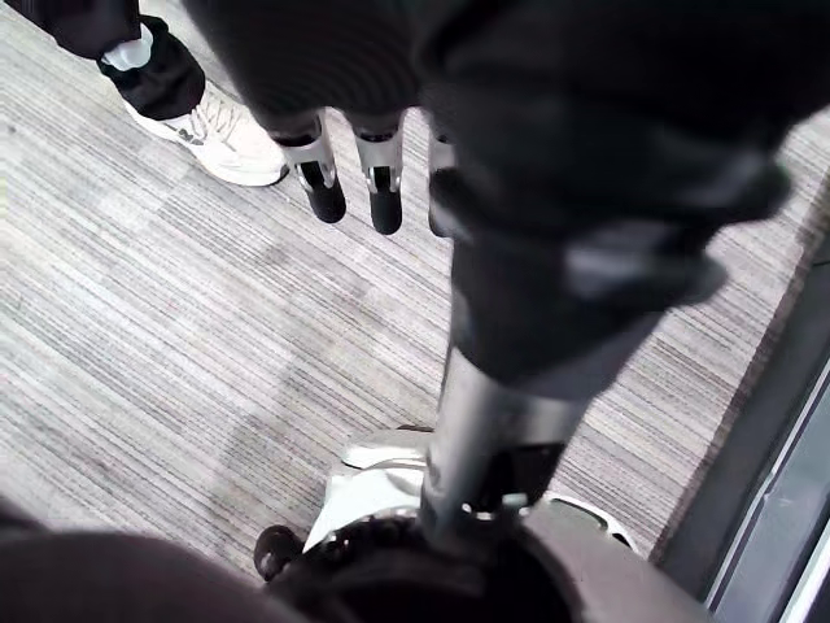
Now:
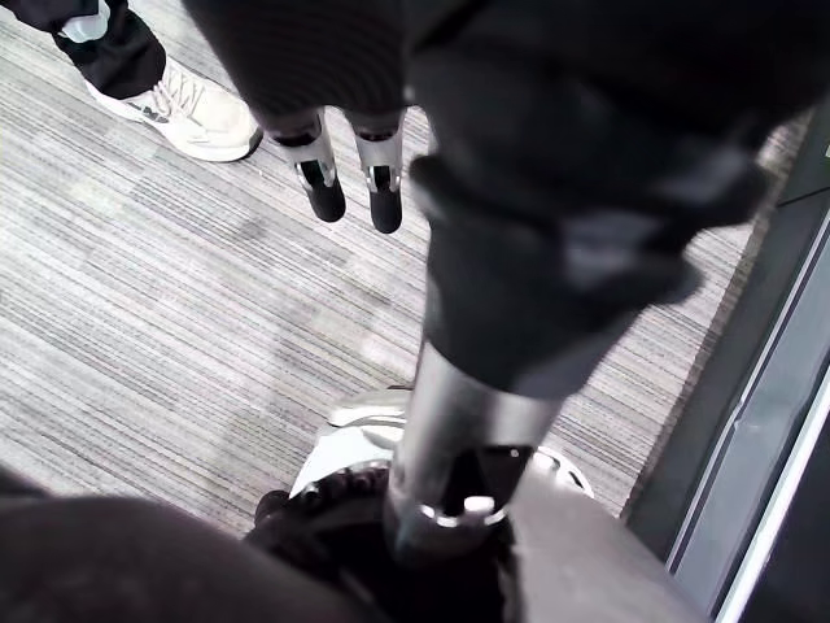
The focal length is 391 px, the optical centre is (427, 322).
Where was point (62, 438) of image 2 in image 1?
[67, 453]
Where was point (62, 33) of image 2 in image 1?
[106, 60]
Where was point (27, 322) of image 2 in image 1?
[44, 333]
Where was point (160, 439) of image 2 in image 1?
[164, 462]
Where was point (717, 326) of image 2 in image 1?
[747, 387]
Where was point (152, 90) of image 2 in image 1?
[190, 113]
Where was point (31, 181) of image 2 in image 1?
[62, 192]
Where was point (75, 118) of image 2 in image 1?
[111, 134]
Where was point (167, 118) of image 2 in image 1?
[202, 141]
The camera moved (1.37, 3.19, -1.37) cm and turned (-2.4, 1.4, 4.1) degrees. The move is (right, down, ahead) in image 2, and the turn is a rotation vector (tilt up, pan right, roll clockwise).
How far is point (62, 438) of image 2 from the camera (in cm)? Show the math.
Same point in image 1: (67, 453)
Lens distortion: small
Without the rotation = (67, 453) rotated by (2.4, -1.4, -4.1) degrees = (64, 464)
Shift in y = 464 − 438 = 26 px
Pixels from centre = 464 − 322 = 142 px
Depth = (focal length × move down − pixels from centre × move ahead) / shift = (391 × 3.19 − 142 × (-1.37)) / 26 = (1247.29 − (-194.54)) / 26 = 1441.83 / 26 = 55.5 cm
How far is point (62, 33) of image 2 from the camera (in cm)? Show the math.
Same point in image 1: (106, 60)
Lens distortion: small
Without the rotation = (106, 60) rotated by (2.4, -1.4, -4.1) degrees = (60, 55)
Shift in y = 55 − 33 = 22 px
Pixels from centre = 55 − 322 = -267 px
Depth = (focal length × move down − pixels from centre × move ahead) / shift = (391 × 3.19 − (-267) × (-1.37)) / 22 = (1247.29 − 365.79) / 22 = 881.5 / 22 = 40.1 cm
